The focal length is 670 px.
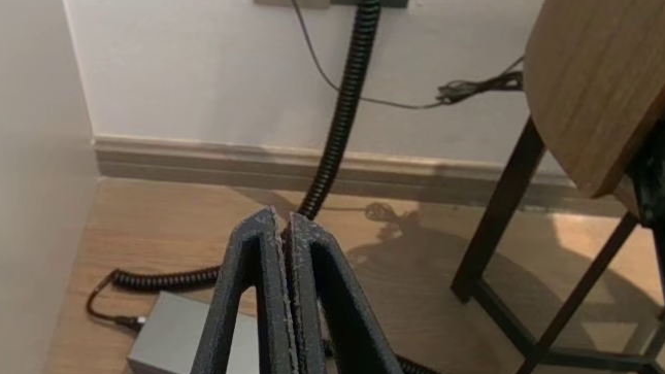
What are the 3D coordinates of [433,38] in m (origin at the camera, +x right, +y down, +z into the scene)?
(0.110, -0.166, 0.809)

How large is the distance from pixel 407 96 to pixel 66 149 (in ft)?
1.413

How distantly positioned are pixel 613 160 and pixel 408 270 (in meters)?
0.502

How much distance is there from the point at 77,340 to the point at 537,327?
1.886 ft

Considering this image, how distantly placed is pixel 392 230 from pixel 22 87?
1.718 feet

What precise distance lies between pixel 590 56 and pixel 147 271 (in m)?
0.616

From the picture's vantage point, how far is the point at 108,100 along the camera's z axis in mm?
879

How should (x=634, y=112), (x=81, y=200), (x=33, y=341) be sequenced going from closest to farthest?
(x=634, y=112) → (x=33, y=341) → (x=81, y=200)

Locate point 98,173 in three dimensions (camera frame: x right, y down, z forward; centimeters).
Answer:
(-34.4, -2.1, 95.4)

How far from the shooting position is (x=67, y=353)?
77.3cm

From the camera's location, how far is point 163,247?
89.7 centimetres

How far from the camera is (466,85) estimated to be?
2.652ft

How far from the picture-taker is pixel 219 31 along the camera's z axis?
799 mm

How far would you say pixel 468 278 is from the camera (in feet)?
2.820

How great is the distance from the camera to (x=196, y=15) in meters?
0.782

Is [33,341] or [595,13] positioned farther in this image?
[33,341]

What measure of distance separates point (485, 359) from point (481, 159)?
10.71 inches

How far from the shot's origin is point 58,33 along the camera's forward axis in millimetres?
754

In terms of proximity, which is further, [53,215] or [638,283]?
[638,283]

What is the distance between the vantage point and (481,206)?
1000 millimetres

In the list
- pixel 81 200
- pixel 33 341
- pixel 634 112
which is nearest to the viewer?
pixel 634 112

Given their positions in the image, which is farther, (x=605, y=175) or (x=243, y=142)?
(x=243, y=142)

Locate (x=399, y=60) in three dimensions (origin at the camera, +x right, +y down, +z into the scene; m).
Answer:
(0.074, -0.147, 0.830)
